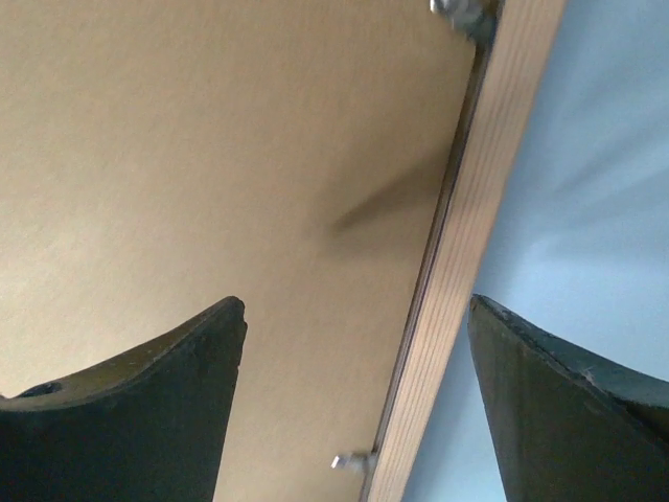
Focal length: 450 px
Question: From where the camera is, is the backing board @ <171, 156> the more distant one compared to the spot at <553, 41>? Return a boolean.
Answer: true

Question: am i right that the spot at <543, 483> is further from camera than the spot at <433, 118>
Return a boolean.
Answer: false

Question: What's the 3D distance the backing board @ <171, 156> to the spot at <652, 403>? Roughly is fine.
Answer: 16 cm

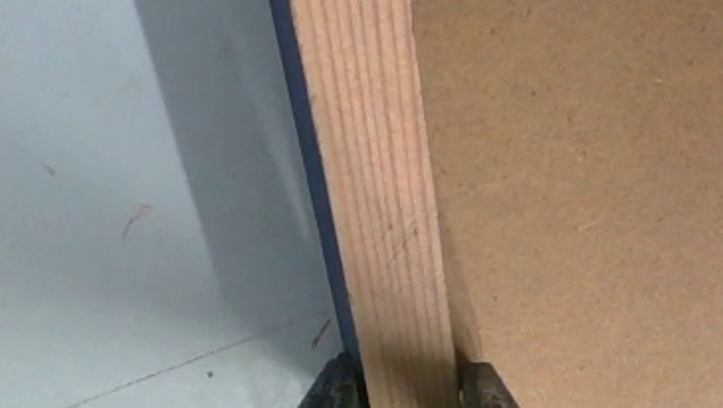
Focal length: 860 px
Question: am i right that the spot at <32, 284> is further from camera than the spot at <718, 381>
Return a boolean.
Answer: false

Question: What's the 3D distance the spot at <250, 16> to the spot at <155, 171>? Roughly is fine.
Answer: 3 cm

